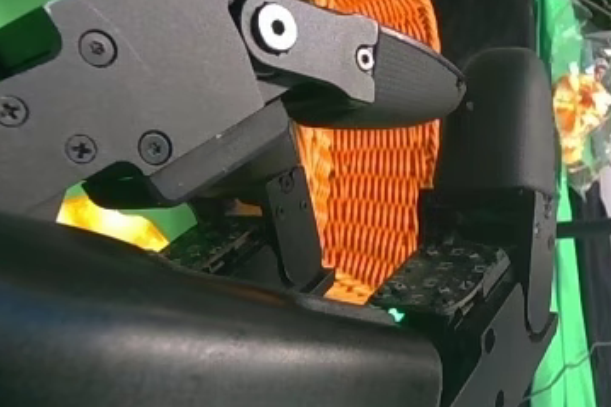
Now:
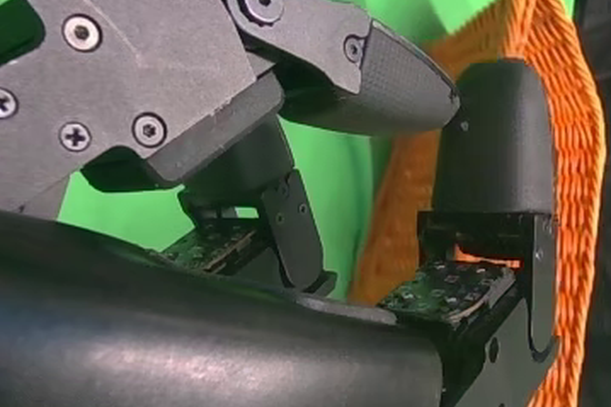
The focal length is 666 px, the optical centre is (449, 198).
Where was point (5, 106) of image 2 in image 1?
on the gripper
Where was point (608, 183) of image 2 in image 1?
hidden
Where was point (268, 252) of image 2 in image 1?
on the gripper
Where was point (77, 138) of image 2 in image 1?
on the gripper
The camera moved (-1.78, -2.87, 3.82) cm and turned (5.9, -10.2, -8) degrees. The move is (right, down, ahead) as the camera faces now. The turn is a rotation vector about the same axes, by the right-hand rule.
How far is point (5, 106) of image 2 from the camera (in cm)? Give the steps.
Match in image 1: it moves with the camera, so can't triangulate
Depth by eye: about 7.8 cm
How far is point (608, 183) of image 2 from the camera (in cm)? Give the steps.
Match in image 1: hidden, so can't triangulate
Depth by eye: about 104.9 cm
